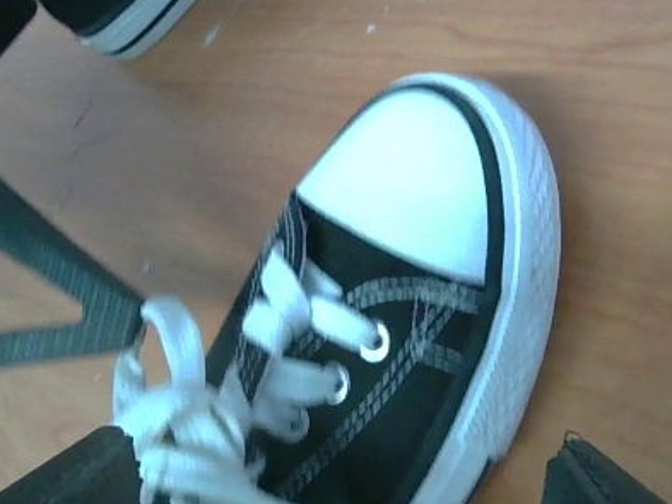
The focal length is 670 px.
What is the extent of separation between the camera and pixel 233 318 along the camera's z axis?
199 millimetres

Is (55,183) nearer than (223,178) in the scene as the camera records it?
No

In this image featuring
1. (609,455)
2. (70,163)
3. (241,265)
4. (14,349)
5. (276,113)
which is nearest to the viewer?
(609,455)

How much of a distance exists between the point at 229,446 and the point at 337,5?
199 mm

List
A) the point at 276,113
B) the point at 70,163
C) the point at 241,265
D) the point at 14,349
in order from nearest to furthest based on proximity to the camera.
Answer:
the point at 14,349
the point at 241,265
the point at 276,113
the point at 70,163

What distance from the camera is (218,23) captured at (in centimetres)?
33.1

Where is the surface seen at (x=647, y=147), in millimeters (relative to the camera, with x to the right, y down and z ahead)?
(86, -29, 184)

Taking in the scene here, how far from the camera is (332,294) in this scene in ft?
0.586

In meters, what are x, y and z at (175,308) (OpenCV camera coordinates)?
(-0.045, 0.016, 0.188)

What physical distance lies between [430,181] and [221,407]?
3.03 inches

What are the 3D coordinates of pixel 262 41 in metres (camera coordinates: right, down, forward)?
(-0.034, -0.096, 0.304)

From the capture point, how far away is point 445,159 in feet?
0.573

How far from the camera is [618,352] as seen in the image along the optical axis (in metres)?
0.168

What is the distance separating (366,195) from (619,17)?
3.95 inches

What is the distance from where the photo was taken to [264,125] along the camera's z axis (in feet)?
0.921

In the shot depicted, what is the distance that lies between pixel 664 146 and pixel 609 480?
5.17 inches

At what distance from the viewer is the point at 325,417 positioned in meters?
0.176

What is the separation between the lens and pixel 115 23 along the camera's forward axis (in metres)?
0.342

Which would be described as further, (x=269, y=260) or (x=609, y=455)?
(x=269, y=260)

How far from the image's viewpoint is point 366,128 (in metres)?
0.191

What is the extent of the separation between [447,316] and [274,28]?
190 mm

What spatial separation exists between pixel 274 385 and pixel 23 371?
19.2 centimetres

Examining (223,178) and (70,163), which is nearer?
(223,178)
